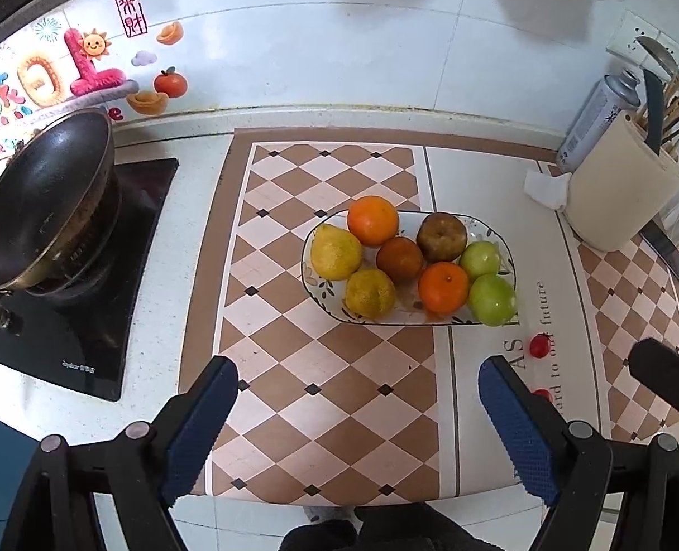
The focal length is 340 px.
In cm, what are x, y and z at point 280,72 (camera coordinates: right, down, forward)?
(-9.7, -31.5, 46.0)

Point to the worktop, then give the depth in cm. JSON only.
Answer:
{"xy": [175, 197], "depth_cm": 49.5}

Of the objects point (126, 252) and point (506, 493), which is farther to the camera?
point (506, 493)

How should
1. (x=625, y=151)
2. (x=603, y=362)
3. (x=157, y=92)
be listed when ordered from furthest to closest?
(x=157, y=92) → (x=603, y=362) → (x=625, y=151)

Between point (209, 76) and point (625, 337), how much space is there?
2.600ft

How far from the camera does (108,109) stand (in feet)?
1.58

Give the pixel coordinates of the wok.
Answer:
(42, 208)

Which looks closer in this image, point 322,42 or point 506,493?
point 322,42

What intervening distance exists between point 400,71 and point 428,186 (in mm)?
191

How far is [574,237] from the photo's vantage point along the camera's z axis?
1.553 ft

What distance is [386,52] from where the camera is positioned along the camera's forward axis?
1.396ft

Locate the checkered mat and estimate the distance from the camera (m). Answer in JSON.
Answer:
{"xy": [331, 386], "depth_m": 0.382}

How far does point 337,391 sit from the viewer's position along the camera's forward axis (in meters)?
0.38

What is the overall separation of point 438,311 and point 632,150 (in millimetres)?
358

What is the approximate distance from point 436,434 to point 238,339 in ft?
0.86

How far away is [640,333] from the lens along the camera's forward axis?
39.8cm

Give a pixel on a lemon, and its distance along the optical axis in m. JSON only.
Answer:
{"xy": [336, 251], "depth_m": 0.380}

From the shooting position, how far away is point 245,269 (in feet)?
1.46

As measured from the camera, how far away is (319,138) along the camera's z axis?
1.797 ft

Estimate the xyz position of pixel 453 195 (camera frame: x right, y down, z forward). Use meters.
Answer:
(0.177, -0.124, 0.501)

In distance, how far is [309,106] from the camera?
52.2 centimetres
